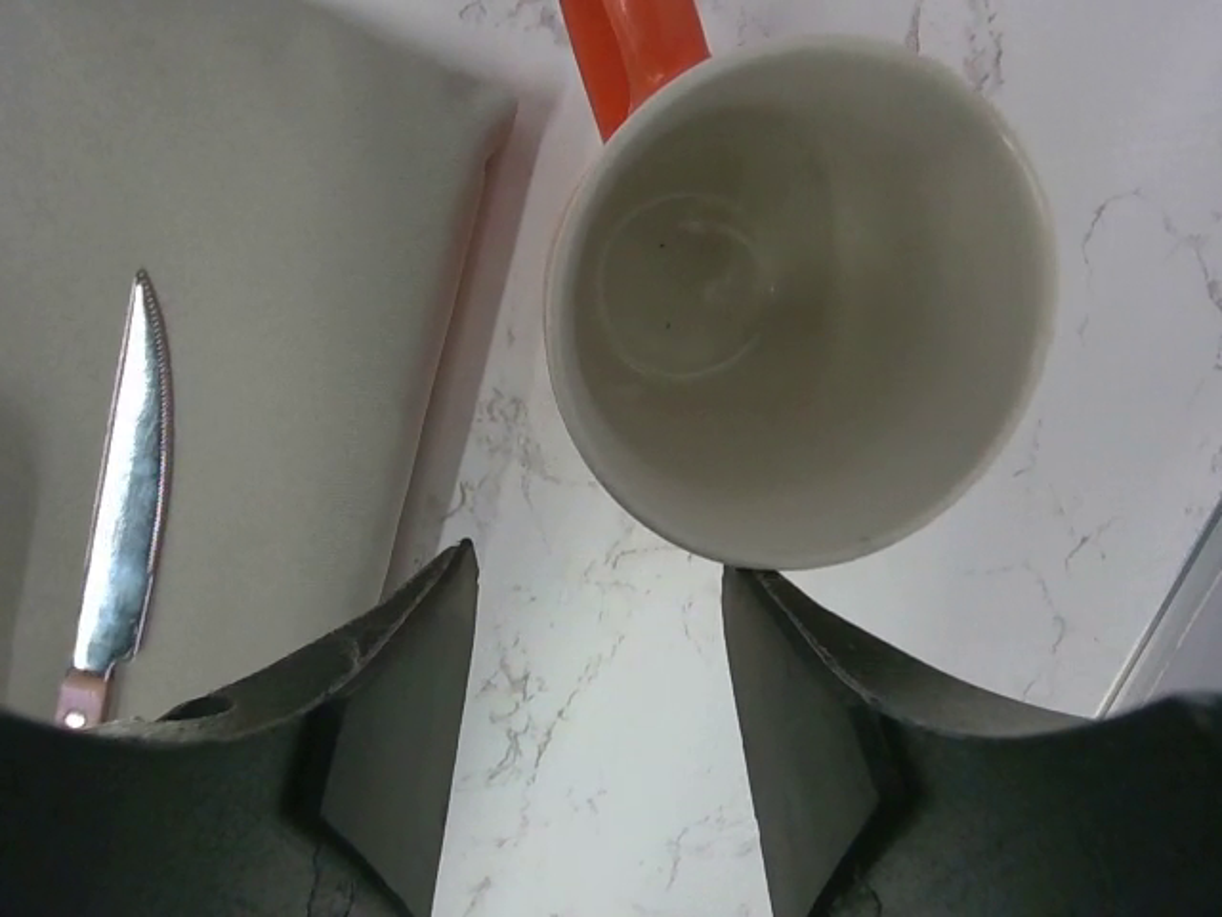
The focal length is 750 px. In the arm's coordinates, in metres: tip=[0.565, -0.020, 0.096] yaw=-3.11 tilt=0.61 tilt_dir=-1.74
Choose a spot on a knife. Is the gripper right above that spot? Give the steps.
Knife: pixel (134, 482)
Where the gripper would land: (564, 461)
Gap right in the image ≈ -0.119 m
Gap up in the image ≈ 0.001 m
Image right, in the arm's axes = (cos(yaw), sin(yaw)) = (cos(-3.11), sin(-3.11)) = (-1.000, -0.032)
Image up, in the arm's axes = (-sin(yaw), cos(yaw)) = (0.032, -1.000)
Move = gap right × image right + gap up × image up = -0.119 × (-1.000, -0.032) + 0.001 × (0.032, -1.000) = (0.119, 0.003) m
Goal = tip + move = (0.565, -0.020) + (0.119, 0.003) = (0.684, -0.017) m
Distance to move = √(0.119² + 0.003²) = 0.119 m
Lined up (within 0.02 m)? 0.119 ≥ 0.02, so no
